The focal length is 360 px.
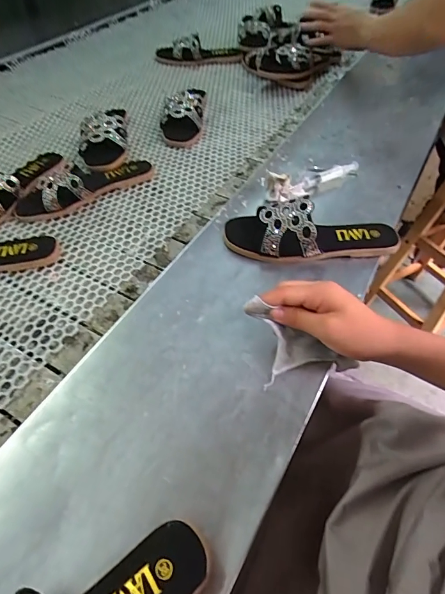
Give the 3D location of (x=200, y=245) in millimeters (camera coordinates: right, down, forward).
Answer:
(-31, -73, 512)

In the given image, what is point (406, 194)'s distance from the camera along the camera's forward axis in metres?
0.579

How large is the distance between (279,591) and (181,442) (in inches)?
6.90

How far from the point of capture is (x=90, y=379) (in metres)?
0.389

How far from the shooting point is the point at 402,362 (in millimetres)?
379

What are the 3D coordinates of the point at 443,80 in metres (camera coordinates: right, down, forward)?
(0.509, -0.499, 0.830)

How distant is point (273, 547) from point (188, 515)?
0.128 m

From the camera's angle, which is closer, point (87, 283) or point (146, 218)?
point (87, 283)

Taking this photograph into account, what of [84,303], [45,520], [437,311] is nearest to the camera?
[45,520]

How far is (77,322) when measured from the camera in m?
0.469

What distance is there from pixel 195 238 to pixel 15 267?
264 millimetres

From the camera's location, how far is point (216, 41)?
117.5 cm

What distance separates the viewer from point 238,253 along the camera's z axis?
1.668 feet

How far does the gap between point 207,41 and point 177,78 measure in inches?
13.34

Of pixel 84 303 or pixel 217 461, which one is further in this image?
pixel 84 303

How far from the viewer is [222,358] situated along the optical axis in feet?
1.355

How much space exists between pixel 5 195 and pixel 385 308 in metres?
1.208

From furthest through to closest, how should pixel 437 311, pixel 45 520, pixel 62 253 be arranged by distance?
pixel 437 311 > pixel 62 253 > pixel 45 520

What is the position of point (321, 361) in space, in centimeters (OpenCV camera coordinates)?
(11.0, 7.2, 40.1)

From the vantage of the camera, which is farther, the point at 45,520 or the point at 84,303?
the point at 84,303

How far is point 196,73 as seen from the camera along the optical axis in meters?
0.965

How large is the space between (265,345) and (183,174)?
39.6 centimetres

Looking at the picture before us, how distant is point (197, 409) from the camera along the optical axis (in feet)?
1.229
